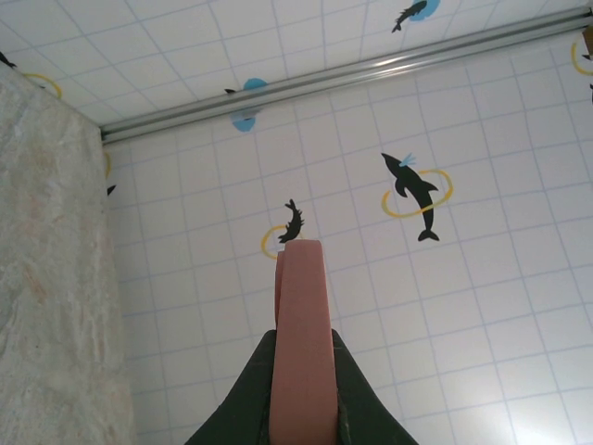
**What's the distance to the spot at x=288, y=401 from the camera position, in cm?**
Roughly 7 cm.

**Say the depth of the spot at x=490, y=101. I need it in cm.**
Roughly 69 cm.

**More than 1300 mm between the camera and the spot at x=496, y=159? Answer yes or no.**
No.

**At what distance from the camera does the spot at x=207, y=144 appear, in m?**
Roughly 0.73 m.

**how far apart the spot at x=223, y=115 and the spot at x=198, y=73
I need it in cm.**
Roughly 11 cm.

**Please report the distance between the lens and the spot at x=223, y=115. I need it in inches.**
Roughly 29 in.

